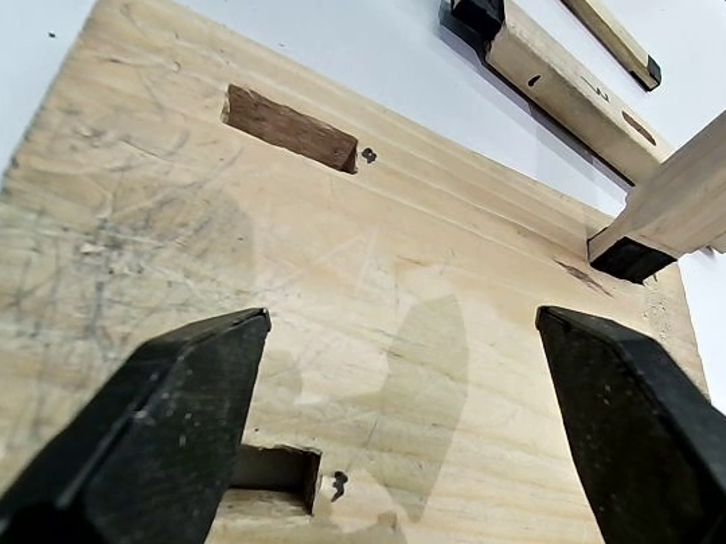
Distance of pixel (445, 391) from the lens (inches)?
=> 4.7 inches
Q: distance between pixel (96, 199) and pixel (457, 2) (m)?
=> 0.204 meters
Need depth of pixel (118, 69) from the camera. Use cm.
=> 11.8 centimeters
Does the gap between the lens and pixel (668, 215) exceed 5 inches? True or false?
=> True
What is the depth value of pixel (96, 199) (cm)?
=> 10.3 centimeters
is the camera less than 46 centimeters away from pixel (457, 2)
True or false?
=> True
